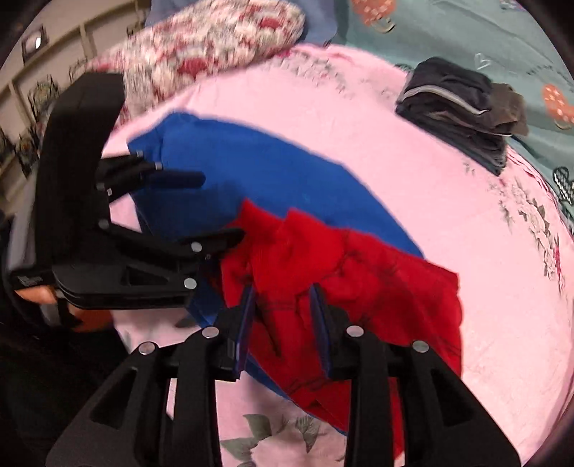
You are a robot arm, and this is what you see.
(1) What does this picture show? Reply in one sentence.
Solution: A black gripper reaches over crumpled red and blue cloth on a pink floral sheet, with a folded black item and patterned fabrics further back.
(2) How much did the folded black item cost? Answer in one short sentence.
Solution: I can't tell its price from the photo.
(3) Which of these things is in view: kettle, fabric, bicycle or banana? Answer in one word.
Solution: Fabric
(4) Between the point located at (x=359, y=273) and pixel (x=157, y=245), which is at greater depth?
Solution: The point located at (x=359, y=273).
